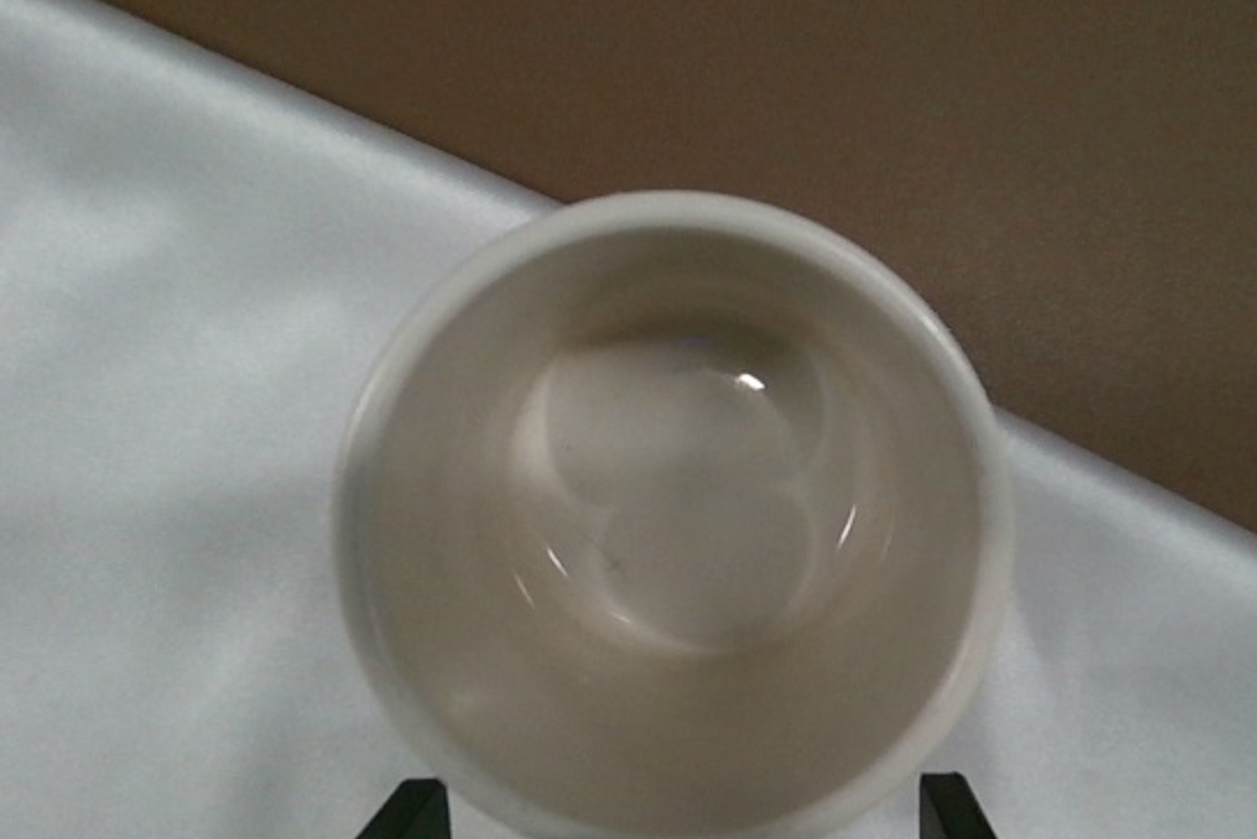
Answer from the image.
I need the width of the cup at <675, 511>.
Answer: ~11 centimetres
